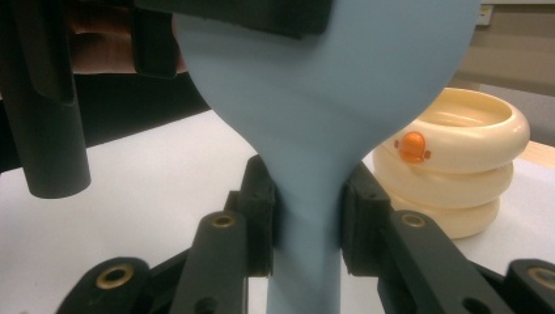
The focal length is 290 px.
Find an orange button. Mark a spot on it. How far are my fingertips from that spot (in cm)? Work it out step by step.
Where the fingertips would meet: at (299, 178), depth ≈ 11.2 cm
Orange button: at (412, 145), depth ≈ 19.2 cm
Ahead = object depth − fingertip depth = 19.2 − 11.2 = 8.0 cm
Right of the fingertips ≈ 8.3 cm
Down from the fingertips ≈ -1.6 cm
Total distance = √(ahead² + right² + down²) = √(8.0² + 8.3² + (-1.6)²) = 11.6 cm
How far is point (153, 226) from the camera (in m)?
0.272
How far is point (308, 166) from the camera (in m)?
0.082
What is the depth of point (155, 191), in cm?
31.8
